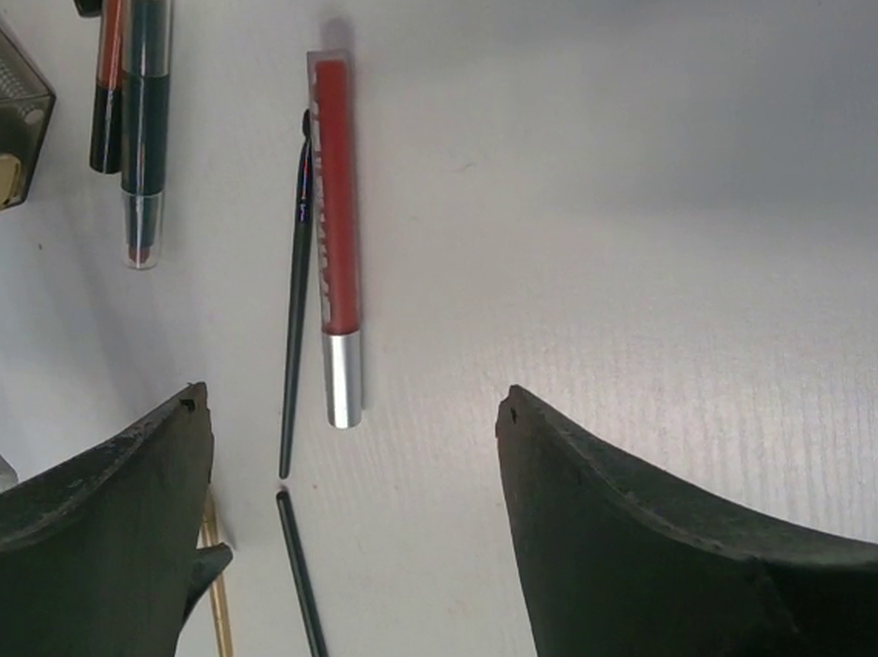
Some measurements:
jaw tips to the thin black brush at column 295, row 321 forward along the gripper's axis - 81 mm.
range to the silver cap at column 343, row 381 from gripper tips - 95 mm.
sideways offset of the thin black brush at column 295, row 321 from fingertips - 24 mm left.
